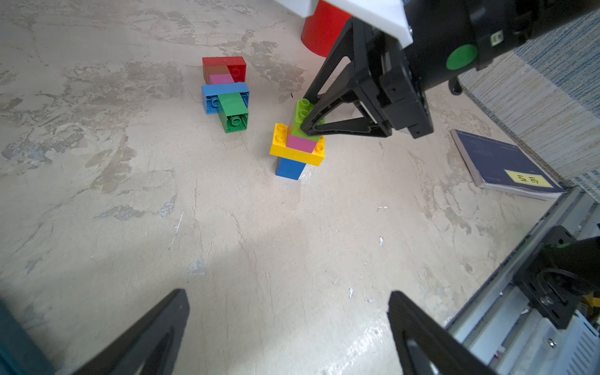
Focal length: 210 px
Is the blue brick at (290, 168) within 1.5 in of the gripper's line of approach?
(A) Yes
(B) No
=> (A)
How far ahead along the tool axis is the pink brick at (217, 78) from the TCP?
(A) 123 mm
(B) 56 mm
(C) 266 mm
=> (C)
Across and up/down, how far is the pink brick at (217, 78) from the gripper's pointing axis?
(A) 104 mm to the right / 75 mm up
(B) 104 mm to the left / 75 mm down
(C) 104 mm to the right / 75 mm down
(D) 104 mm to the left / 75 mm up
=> (D)
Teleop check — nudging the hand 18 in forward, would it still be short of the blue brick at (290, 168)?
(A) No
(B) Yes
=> (A)
